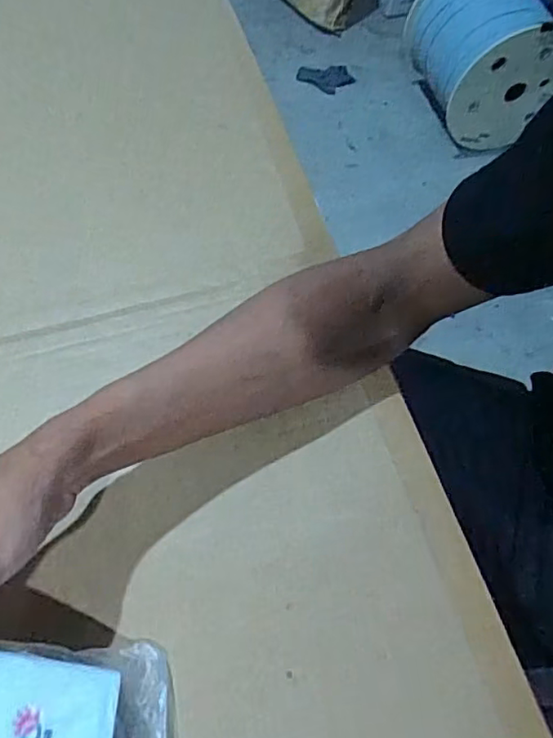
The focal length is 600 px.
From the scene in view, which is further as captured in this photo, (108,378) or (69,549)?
(108,378)

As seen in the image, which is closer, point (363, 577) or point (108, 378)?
point (363, 577)

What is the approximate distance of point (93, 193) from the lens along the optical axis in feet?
1.75

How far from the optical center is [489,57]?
133.9cm

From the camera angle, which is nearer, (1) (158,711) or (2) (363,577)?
(1) (158,711)

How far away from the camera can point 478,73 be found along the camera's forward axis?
1.37m

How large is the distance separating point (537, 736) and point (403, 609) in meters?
0.09

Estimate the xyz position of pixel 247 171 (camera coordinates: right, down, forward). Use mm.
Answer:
(-28, -187, 553)

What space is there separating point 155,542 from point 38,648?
93mm

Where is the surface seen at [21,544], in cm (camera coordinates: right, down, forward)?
(-12.8, 8.8, 30.7)

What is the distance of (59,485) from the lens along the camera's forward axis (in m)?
0.33

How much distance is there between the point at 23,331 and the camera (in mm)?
476

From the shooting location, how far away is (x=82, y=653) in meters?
0.34

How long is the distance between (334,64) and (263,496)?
1663mm

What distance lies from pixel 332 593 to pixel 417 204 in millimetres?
1298

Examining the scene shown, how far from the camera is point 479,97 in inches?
56.36

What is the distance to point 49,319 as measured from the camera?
1.584ft

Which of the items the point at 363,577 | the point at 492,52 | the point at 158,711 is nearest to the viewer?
the point at 158,711

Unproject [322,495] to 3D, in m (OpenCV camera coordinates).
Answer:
(0.031, 0.086, 0.417)

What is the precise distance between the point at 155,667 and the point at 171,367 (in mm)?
176

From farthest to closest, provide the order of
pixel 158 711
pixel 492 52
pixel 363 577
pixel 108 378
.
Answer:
pixel 492 52
pixel 108 378
pixel 363 577
pixel 158 711

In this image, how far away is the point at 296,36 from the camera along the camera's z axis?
176.6 centimetres

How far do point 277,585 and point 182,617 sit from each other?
0.201 feet
